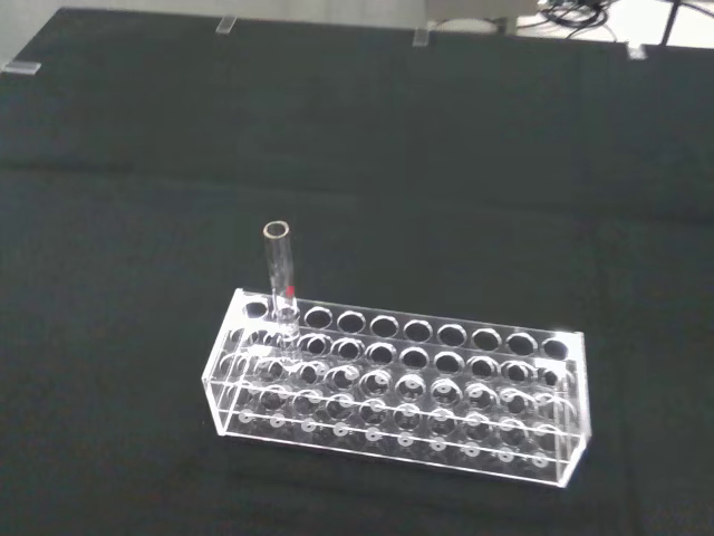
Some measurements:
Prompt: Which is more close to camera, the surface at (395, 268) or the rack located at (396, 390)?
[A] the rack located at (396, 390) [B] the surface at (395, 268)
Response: [A] the rack located at (396, 390)

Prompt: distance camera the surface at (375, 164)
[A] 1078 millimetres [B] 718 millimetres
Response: [B] 718 millimetres

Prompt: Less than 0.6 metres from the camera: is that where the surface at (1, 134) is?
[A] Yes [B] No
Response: [B] No

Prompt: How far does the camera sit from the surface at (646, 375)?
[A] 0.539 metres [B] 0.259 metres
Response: [A] 0.539 metres

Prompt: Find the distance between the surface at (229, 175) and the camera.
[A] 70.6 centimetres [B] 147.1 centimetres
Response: [A] 70.6 centimetres

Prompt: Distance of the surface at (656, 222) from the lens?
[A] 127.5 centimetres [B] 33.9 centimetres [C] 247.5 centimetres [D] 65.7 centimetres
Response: [D] 65.7 centimetres

